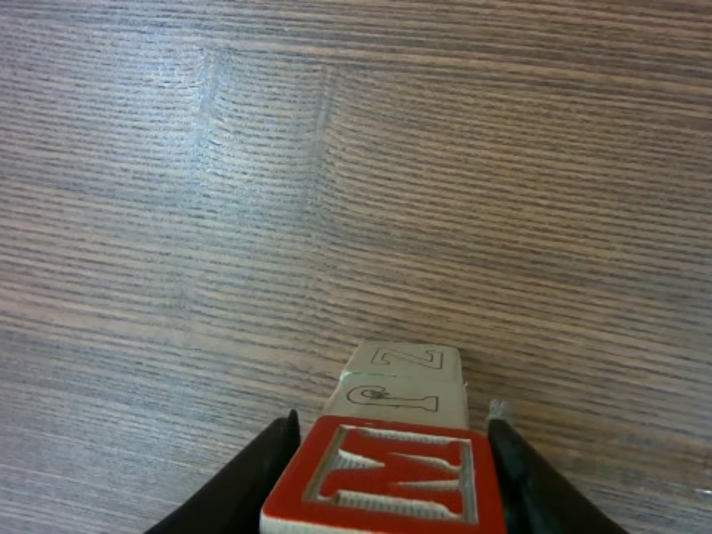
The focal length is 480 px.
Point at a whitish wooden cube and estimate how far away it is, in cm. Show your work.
Position in the image: (414, 401)
Endpoints: (332, 394), (465, 406)
Size in pixels = √((465 − 332)² + (406 − 394)²) = 134 px
Real size ≈ 2.8 cm
Depth = focal length × real size / size in pixels = 480 × 2.8 / 134 = 10.0 cm
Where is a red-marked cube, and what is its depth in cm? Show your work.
Position in the image: (387, 476)
Endpoints: (282, 474), (494, 474)
Size in pixels = 494 − 282 = 212 px
Real size ≈ 3.1 cm
Depth = focal length × real size / size in pixels = 480 × 3.1 / 212 = 7.0 cm
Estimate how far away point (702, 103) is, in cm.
13.1
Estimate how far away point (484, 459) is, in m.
0.075
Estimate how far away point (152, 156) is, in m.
0.151
